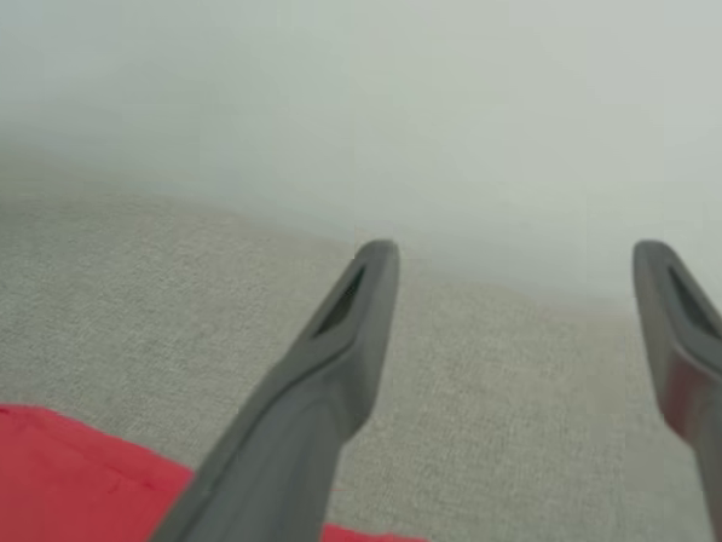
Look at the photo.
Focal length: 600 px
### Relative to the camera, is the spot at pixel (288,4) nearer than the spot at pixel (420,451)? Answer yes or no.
no

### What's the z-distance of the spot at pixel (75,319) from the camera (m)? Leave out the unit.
0.346

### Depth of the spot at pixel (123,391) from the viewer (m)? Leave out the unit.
0.305

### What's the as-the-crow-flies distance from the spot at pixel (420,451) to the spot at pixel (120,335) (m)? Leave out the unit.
0.164

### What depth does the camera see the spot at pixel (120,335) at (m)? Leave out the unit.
0.337

